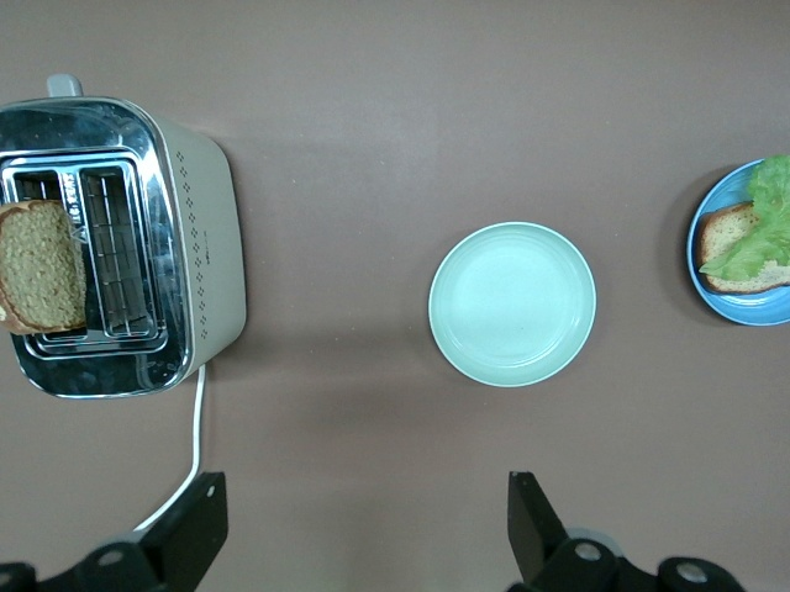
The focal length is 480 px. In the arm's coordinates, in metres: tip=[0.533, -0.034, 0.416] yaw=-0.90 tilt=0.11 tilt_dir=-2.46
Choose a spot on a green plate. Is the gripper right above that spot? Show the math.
Green plate: at (511, 302)
Where the gripper would land: (390, 285)
Offset right in the image ≈ 0.148 m
Offset up in the image ≈ -0.023 m
Image right, in the arm's axes = (cos(yaw), sin(yaw)) = (cos(-0.90), sin(-0.90)) = (0.622, -0.783)
Image up, in the arm's axes = (-sin(yaw), cos(yaw)) = (0.783, 0.622)
Move = offset right · image right + offset up · image up = 0.148 · (0.622, -0.783) + (-0.023) · (0.783, 0.622) = (0.074, -0.130) m
Target = tip + move = (0.533, -0.034) + (0.074, -0.130) = (0.607, -0.164) m
Distance to move = √(0.074² + (-0.130)²) = 0.150 m
Lined up (within 0.02 m)? 0.150 ≥ 0.02, so no
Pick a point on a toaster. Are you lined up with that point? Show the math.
Toaster: at (143, 185)
Where the gripper would land: (390, 285)
Offset right in the image ≈ -0.193 m
Offset up in the image ≈ 0.114 m
Image right, in the arm's axes = (cos(yaw), sin(yaw)) = (cos(-0.90), sin(-0.90)) = (0.622, -0.783)
Image up, in the arm's axes = (-sin(yaw), cos(yaw)) = (0.783, 0.622)
Move = offset right · image right + offset up · image up = -0.193 · (0.622, -0.783) + 0.114 · (0.783, 0.622) = (-0.031, 0.222) m
Target = tip + move = (0.533, -0.034) + (-0.031, 0.222) = (0.502, 0.188) m
Distance to move = √((-0.031)² + 0.222²) = 0.224 m
Lined up (within 0.02 m)? 0.224 ≥ 0.02, so no
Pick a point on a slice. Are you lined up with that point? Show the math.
Slice: at (42, 270)
Where the gripper would land: (390, 285)
Offset right in the image ≈ -0.274 m
Offset up in the image ≈ 0.049 m
Image right, in the arm's axes = (cos(yaw), sin(yaw)) = (cos(-0.90), sin(-0.90)) = (0.622, -0.783)
Image up, in the arm's axes = (-sin(yaw), cos(yaw)) = (0.783, 0.622)
Move = offset right · image right + offset up · image up = -0.274 · (0.622, -0.783) + 0.049 · (0.783, 0.622) = (-0.132, 0.245) m
Target = tip + move = (0.533, -0.034) + (-0.132, 0.245) = (0.401, 0.211) m
Distance to move = √((-0.132)² + 0.245²) = 0.278 m
Lined up (within 0.02 m)? 0.278 ≥ 0.02, so no
